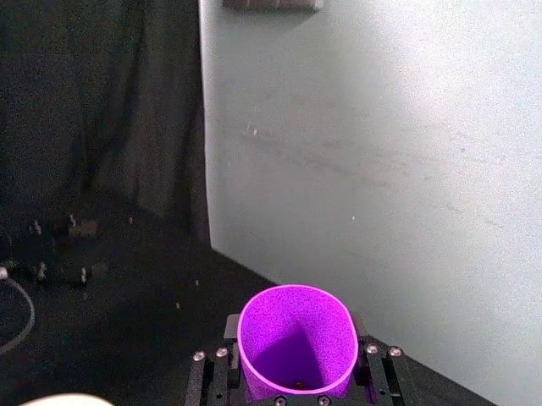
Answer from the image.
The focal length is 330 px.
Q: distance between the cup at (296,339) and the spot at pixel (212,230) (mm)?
It's about 988 mm.
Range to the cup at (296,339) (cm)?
Its depth is about 16 cm.
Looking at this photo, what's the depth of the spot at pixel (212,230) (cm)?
About 113 cm from the camera.
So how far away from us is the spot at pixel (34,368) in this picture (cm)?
Looks like 39 cm.
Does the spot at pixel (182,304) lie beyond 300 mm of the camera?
Yes.
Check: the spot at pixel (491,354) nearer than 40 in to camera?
Yes.
